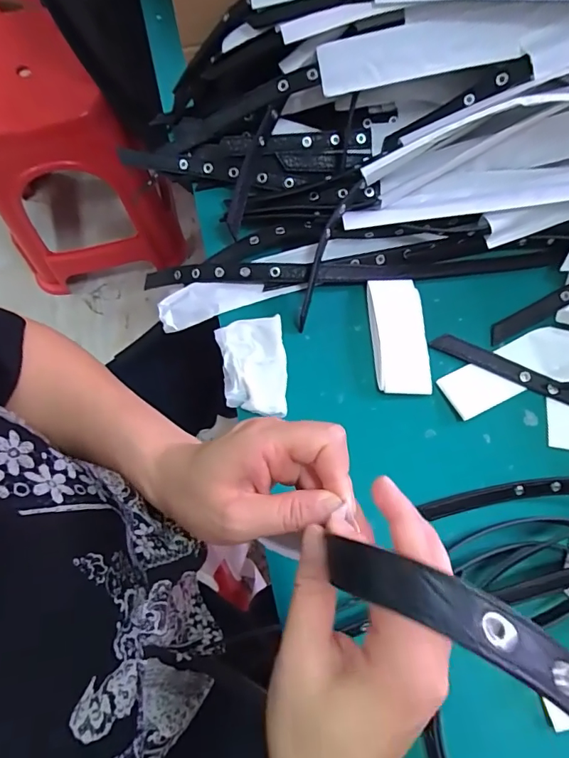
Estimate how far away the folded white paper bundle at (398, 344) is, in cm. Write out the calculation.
Edges: (391, 281), (406, 395)
Actual span ~ 11.4 cm
Span in the image = sqrt((406 - 391)**2 + (395 - 281)**2) = 115 px
Focal length ~ 470 px
Depth = focal length * actual span / span in the image = 470 * 11.4 / 115 = 46.6 cm
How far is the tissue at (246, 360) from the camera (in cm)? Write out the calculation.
Edges: (246, 319), (261, 416)
Actual span ~ 9.5 cm
Span in the image = sqrt((261 - 246)**2 + (416 - 319)**2) = 98 px
Depth = focal length * actual span / span in the image = 470 * 9.5 / 98 = 45.6 cm
